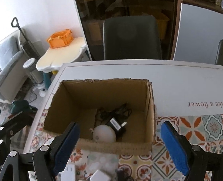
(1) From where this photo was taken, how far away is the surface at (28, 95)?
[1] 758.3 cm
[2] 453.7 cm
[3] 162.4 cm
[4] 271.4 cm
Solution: 3
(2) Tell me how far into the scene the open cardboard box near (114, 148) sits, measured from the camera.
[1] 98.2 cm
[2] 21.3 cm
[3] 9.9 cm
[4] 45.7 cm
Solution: 2
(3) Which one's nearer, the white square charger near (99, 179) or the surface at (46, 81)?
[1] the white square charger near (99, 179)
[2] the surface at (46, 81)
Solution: 1
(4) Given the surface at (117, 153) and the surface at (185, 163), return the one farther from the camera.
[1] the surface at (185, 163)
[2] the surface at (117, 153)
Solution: 2
